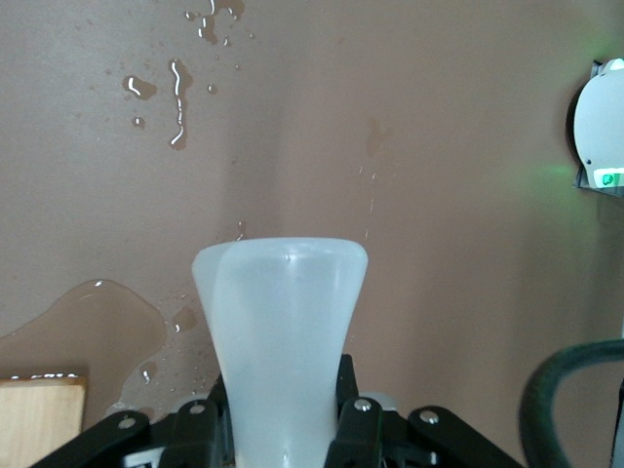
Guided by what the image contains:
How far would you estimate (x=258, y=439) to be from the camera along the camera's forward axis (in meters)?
0.119

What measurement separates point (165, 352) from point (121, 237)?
10.7 cm

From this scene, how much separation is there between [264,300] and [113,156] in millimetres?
243

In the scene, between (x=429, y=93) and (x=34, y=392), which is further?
(x=429, y=93)

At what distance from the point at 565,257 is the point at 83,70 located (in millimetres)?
643

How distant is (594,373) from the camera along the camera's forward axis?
2.032 feet

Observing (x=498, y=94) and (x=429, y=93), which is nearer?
(x=429, y=93)

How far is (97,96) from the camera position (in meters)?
0.290

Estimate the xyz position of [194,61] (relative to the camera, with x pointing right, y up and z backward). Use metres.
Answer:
(-0.101, 0.147, -0.317)

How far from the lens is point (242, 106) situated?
1.110 ft

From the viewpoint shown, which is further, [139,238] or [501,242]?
[501,242]

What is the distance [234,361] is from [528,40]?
559 mm

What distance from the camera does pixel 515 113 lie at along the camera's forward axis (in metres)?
0.490

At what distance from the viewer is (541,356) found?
560 mm

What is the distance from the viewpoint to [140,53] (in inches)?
11.80

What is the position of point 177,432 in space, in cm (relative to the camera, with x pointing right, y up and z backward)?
(-3.8, -5.4, -10.3)

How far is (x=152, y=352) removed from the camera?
1.062 ft
